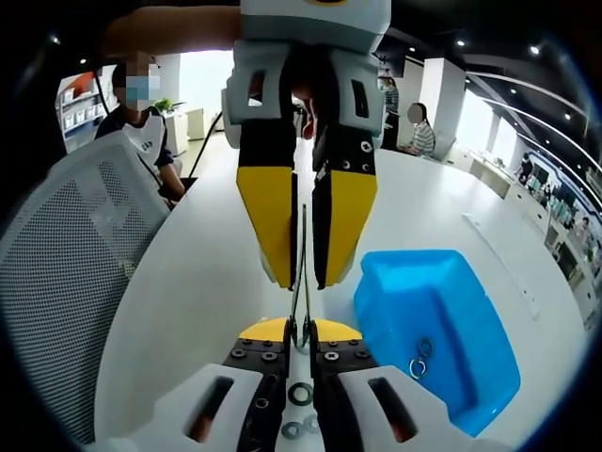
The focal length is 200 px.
Question: How far is it from the container located at (435,329) over to point (284,282)? Measure in millimetres.
Answer: 171

Question: Checking: how far is the container located at (435,329) from my camera right now? Measure in millimetres.
Answer: 144

Question: Work out which of point (252,201) and point (464,296) is closer to the camera.
Answer: point (252,201)

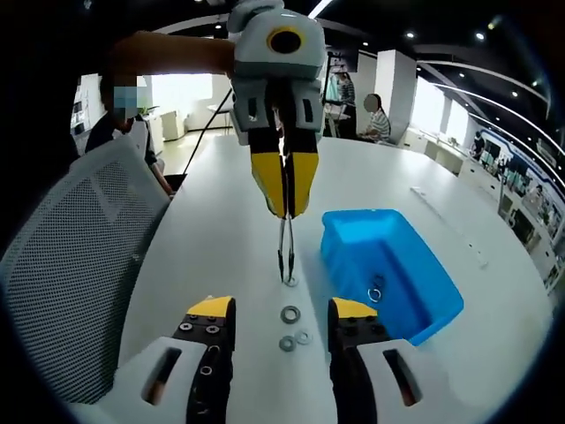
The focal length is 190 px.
Question: How far is it from the washer located at (289,281) over to point (372,224)? Measure in millimetres.
Answer: 133

Question: Checking: how far is point (141,191) from my camera right now? Measure in millimetres.
Answer: 242

Question: Work out which of point (276,307) and the washer located at (289,281) is closer to the camera.
Answer: point (276,307)

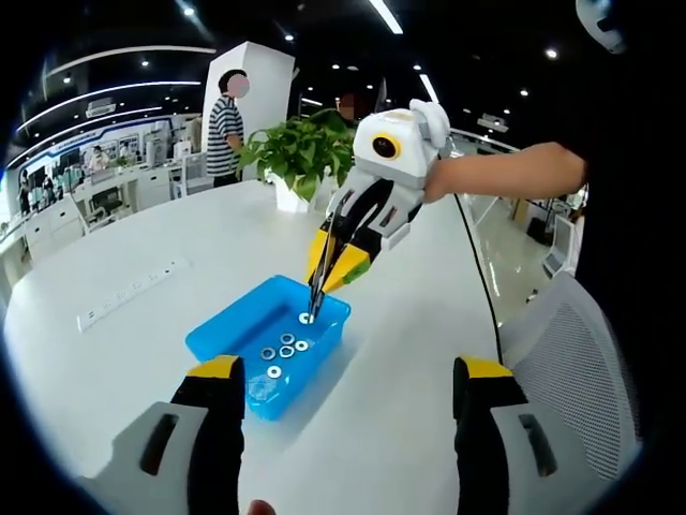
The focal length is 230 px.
Question: How far is it from point (333,307) over to the container located at (230,334)? Measure in millimetres.
Answer: 136

Question: Checking: how far is the container located at (230,334) from my camera right now? Measure in millimetres.
Answer: 242

Question: Work out which of point (183,247) and point (377,410) is closer to the camera.
Answer: point (377,410)

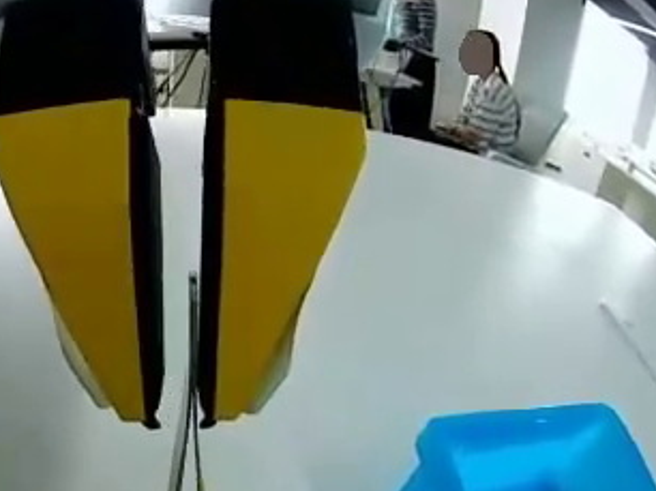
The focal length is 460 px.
Question: How far is it from point (251,449) over to point (367,483)? Measure in millimetres.
Answer: 52

Question: Checking: how far is point (251,449) from my camera right now? Measure in millimetres.
Answer: 170

Question: Work out which of point (174,249) and point (217,281) is closer to the camera.
Answer: point (217,281)

